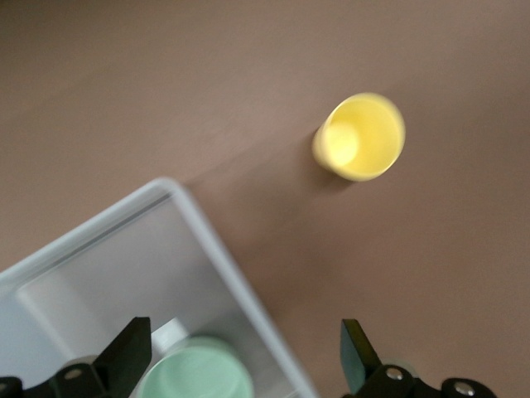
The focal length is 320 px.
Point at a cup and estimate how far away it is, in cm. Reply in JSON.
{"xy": [359, 140], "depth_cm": 36.9}
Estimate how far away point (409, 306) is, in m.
0.41
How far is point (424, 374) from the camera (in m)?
0.42
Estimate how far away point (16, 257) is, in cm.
34.7
